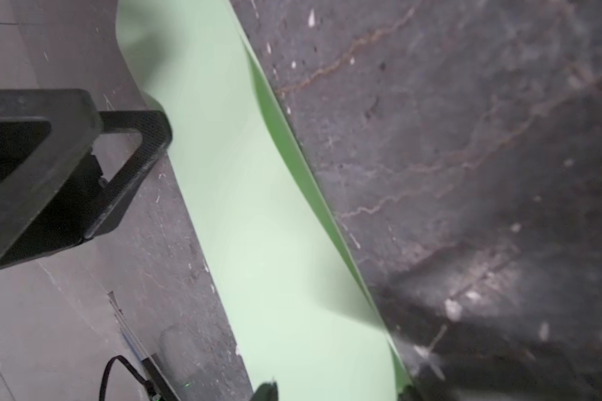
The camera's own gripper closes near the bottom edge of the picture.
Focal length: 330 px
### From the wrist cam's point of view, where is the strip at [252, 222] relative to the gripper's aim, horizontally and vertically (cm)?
3.4 cm left, 2.3 cm up.

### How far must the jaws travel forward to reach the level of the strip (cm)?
About 5.8 cm.

